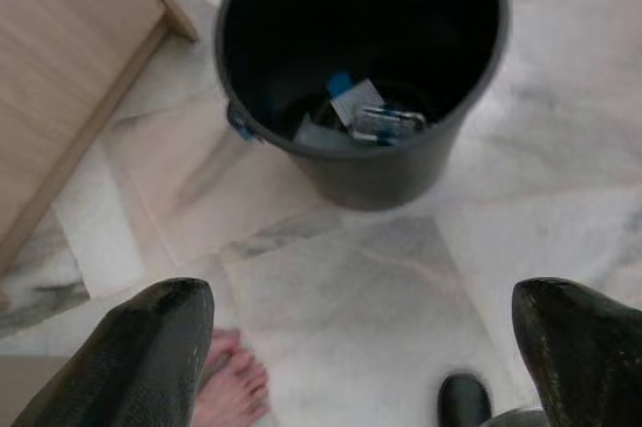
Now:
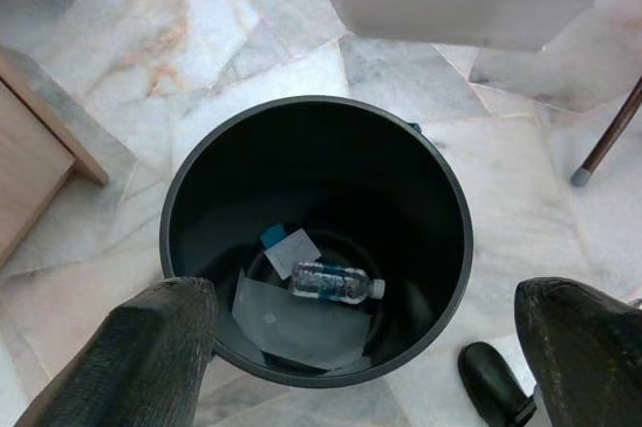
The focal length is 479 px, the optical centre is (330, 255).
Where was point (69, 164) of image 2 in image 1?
[160, 12]
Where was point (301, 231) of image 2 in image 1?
[366, 80]
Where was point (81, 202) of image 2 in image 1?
[174, 57]
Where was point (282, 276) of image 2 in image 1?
[345, 122]
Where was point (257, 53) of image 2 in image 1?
out of view
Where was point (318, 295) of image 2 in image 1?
[377, 138]
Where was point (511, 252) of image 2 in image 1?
[592, 106]
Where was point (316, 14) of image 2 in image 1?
out of view
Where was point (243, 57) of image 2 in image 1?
out of view
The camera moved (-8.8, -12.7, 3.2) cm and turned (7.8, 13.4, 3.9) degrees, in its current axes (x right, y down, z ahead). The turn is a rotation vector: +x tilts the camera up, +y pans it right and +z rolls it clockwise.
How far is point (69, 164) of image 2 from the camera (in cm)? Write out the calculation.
In image 1: (160, 12)
Lens distortion: small
Corrected for the turn = (160, 12) rotated by (-7.8, -13.4, -3.9) degrees = (19, 82)
Parallax in y = 82 - 164 = -82 px
Pixels from centre = 82 - 255 = -173 px
Depth = (focal length * move down - pixels from centre * move ahead) / parallax = (479 * (-12.7) - (-173) * 3.2) / (-82) = (-6083.3 - (-553.6)) / (-82) = -5529.7 / (-82) = 67.4 cm
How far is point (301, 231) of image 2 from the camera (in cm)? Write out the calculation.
In image 1: (366, 80)
Lens distortion: small
Corrected for the turn = (366, 80) rotated by (-7.8, -13.4, -3.9) degrees = (244, 151)
Parallax in y = 151 - 231 = -80 px
Pixels from centre = 151 - 255 = -104 px
Depth = (focal length * move down - pixels from centre * move ahead) / parallax = (479 * (-12.7) - (-104) * 3.2) / (-80) = (-6083.3 - (-332.8)) / (-80) = -5750.5 / (-80) = 71.9 cm
